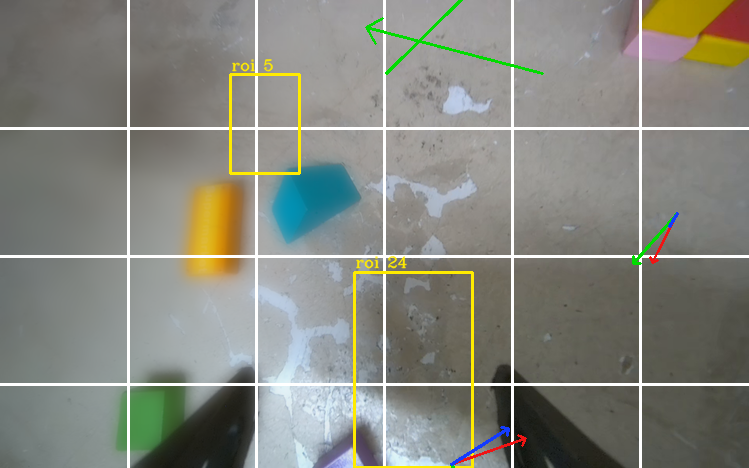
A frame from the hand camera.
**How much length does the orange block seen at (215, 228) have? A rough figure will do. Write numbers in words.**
Six centimetres

